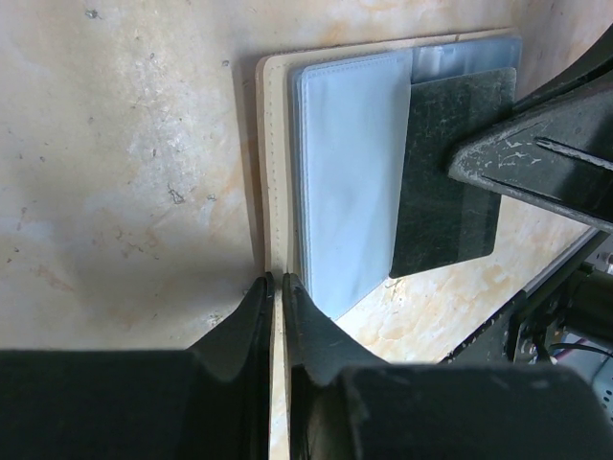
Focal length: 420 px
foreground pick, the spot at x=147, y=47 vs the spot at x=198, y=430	The spot at x=198, y=430
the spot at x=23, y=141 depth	0.089 m
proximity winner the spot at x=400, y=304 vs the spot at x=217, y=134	The spot at x=217, y=134
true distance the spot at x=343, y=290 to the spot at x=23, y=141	0.124 m
